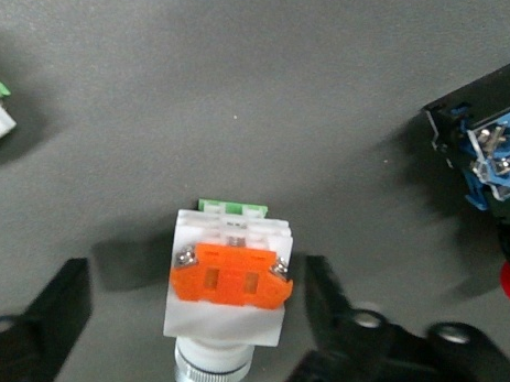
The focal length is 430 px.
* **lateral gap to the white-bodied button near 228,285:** right 1cm
